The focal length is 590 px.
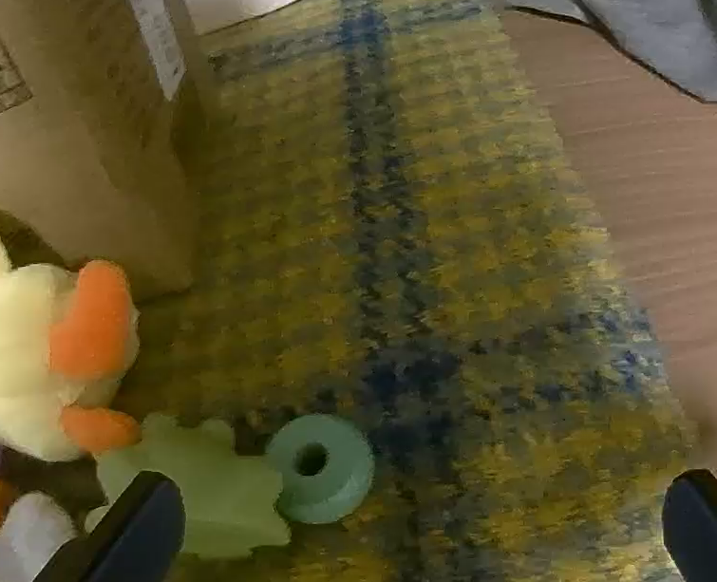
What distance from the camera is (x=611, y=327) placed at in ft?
0.625

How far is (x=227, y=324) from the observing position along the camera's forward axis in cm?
22.8

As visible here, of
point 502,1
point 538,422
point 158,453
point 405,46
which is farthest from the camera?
point 502,1

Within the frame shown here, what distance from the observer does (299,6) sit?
40.0cm

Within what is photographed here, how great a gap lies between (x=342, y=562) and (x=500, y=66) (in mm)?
261

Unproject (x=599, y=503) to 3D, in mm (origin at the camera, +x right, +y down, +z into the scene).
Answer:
(70, 63, 155)

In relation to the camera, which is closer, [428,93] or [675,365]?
[675,365]

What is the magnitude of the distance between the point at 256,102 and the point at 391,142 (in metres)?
0.097

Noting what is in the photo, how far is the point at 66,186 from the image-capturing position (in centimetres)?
18.5

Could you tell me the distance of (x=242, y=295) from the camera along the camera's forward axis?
0.771 ft

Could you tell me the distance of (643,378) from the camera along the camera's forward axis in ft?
0.578

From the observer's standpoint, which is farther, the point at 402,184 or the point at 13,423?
the point at 402,184

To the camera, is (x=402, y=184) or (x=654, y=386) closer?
(x=654, y=386)

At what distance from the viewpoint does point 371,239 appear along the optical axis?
23.9 cm

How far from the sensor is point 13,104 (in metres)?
0.156

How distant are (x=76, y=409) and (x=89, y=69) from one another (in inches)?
4.33

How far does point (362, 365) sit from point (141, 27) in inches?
6.40

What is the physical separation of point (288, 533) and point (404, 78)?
0.246 metres

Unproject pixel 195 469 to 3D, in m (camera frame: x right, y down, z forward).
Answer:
(-0.044, 0.047, 0.147)

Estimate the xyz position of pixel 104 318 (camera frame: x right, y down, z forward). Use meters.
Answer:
(-0.076, 0.008, 0.164)

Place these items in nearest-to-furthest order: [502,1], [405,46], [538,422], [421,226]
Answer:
1. [538,422]
2. [421,226]
3. [405,46]
4. [502,1]

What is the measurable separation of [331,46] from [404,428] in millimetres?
259

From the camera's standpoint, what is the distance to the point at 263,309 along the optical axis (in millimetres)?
228
